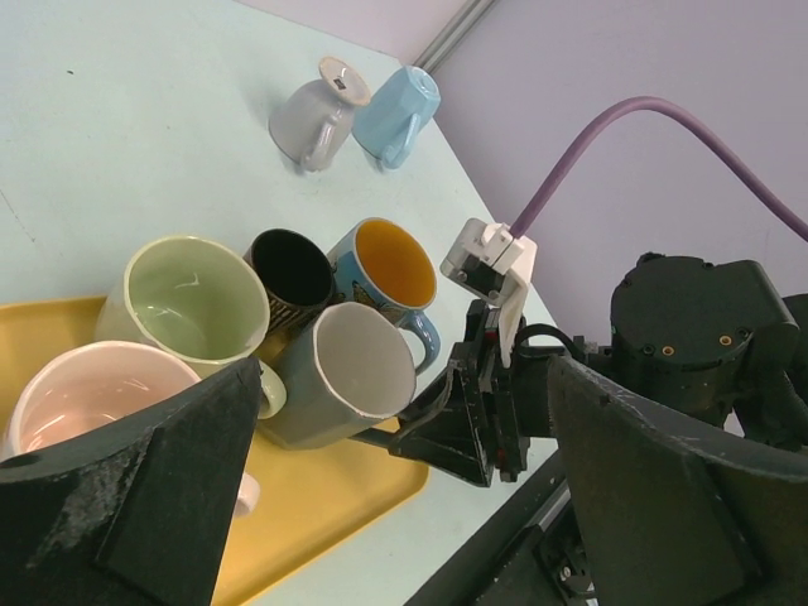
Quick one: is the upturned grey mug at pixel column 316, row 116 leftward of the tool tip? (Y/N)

Y

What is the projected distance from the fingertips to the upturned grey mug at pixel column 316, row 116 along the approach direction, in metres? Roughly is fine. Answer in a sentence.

Depth-wise, along the approach, the upturned grey mug at pixel column 316, row 116 lies in front of the fingers by 0.41 metres.

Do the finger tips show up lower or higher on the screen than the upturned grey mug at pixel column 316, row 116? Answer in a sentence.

In the picture, the finger tips appear lower than the upturned grey mug at pixel column 316, row 116.

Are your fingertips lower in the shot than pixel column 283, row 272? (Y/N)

Y.

